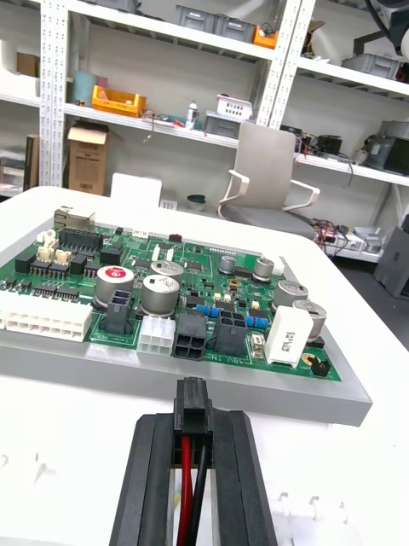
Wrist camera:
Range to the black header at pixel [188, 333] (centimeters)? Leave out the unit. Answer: 14.2
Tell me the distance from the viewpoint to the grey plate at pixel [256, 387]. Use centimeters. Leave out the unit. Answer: 14.0
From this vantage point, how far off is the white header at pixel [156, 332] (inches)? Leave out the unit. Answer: 5.6
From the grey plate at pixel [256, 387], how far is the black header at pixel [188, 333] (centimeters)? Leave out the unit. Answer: 3.6
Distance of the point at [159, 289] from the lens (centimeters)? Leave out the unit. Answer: 16.3
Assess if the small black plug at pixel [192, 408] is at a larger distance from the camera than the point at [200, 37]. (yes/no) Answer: No
